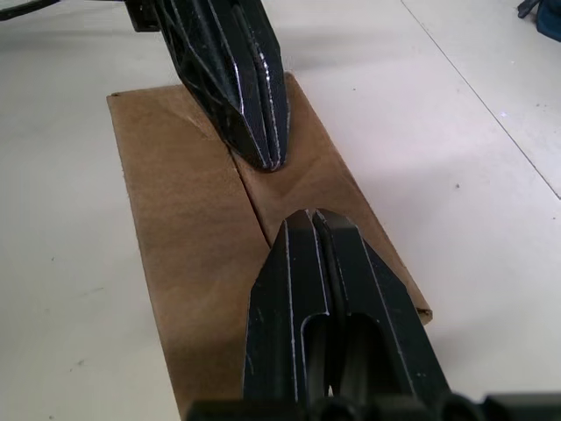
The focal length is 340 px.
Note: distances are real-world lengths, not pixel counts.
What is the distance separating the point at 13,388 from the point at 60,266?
0.139 feet

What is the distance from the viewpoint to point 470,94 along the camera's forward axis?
0.23 meters

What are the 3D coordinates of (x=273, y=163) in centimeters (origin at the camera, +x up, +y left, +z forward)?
(1.4, 0.1, 10.9)

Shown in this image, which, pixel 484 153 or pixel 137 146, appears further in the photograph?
pixel 484 153

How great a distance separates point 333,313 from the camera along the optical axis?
0.202 ft

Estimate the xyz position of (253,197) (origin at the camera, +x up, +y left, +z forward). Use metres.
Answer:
(0.003, 0.007, 0.108)

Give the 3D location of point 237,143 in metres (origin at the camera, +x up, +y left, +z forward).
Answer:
(0.020, 0.012, 0.109)

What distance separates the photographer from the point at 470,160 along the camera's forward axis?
0.20m

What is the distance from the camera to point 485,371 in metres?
0.14

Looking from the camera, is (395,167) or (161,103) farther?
(395,167)

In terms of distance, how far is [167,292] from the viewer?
0.09 metres

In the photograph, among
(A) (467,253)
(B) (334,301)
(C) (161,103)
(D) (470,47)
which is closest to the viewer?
(B) (334,301)

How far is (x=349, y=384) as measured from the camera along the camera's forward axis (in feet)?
0.20

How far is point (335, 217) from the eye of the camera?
9.8 cm

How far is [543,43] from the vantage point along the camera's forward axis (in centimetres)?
27.5

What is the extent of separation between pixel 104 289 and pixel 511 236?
0.633ft

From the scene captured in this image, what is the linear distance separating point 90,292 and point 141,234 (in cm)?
5.2

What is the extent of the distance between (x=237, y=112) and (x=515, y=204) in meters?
0.17

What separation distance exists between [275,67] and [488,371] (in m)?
0.14

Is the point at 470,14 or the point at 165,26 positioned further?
the point at 470,14

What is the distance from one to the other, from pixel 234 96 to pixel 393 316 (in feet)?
0.24

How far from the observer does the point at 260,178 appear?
0.11m

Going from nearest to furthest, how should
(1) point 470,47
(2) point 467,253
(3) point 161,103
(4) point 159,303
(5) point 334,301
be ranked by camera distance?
(5) point 334,301, (4) point 159,303, (3) point 161,103, (2) point 467,253, (1) point 470,47
